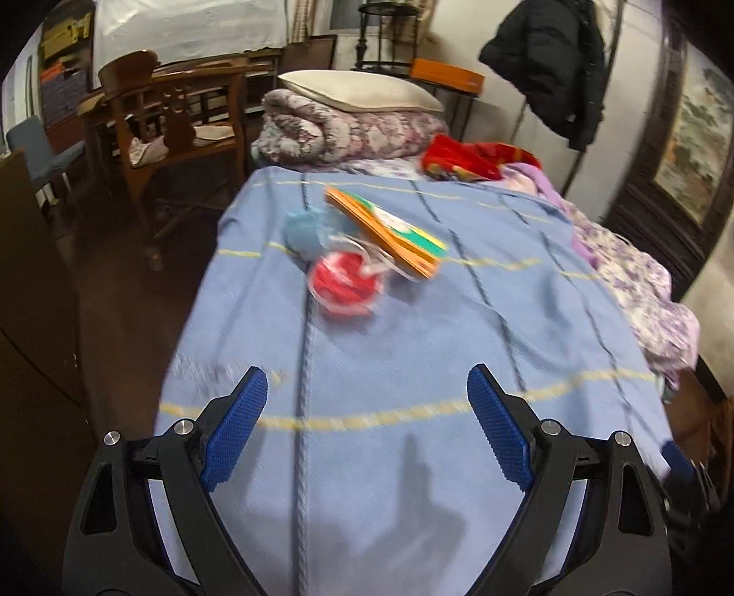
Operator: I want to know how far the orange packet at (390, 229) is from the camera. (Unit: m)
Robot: 0.220 m
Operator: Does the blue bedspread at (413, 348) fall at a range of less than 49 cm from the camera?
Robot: yes
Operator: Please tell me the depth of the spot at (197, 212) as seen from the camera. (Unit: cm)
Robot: 111.2 cm
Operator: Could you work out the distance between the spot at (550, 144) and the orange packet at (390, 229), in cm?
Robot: 143.7 cm
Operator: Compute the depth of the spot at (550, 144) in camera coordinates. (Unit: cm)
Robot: 107.1 cm
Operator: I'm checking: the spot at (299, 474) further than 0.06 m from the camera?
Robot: yes
